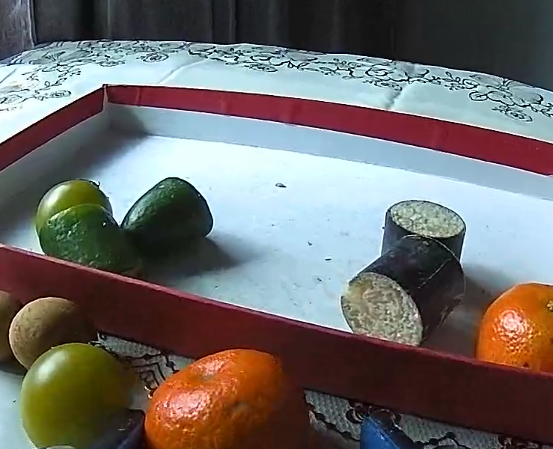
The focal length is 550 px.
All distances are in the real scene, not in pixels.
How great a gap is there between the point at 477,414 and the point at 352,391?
0.040 meters

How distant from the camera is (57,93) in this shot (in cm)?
47.2

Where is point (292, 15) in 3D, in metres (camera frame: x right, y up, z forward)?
(0.033, 0.417, 1.061)

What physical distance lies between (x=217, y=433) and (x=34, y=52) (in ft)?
2.211

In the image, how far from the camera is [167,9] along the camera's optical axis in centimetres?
81.9

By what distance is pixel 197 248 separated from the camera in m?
0.250

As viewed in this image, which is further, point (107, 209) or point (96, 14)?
point (96, 14)

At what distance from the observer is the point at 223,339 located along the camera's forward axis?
174mm

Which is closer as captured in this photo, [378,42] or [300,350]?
[300,350]

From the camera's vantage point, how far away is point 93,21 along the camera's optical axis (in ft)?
2.441

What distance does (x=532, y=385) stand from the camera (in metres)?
0.145

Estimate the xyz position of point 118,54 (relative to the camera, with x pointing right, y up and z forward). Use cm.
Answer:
(-16.9, 18.9, 57.6)

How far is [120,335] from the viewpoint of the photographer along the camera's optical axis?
0.194 meters

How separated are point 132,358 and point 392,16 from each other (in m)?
1.210

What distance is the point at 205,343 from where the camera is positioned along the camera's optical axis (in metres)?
0.179

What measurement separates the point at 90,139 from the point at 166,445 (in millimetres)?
275

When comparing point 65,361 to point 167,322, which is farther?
point 167,322

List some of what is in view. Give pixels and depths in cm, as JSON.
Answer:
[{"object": "mandarin", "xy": [226, 420], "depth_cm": 11.3}]
